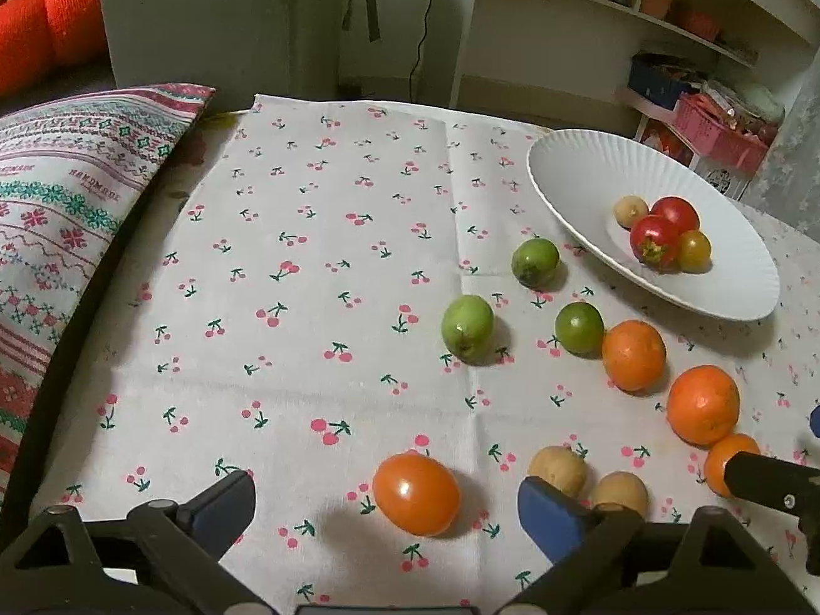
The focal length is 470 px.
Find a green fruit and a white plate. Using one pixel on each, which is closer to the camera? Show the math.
Green fruit: at (534, 262), depth ≈ 25.6 cm
White plate: at (580, 171), depth ≈ 31.4 cm
Compare the depths: 25.6 < 31.4
Answer: green fruit
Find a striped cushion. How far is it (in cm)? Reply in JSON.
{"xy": [12, 211], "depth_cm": 18.8}
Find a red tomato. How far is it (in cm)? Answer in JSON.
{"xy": [653, 237], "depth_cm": 26.6}
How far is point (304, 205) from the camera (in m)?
0.298
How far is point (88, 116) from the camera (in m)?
0.258
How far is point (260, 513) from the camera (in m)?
0.181
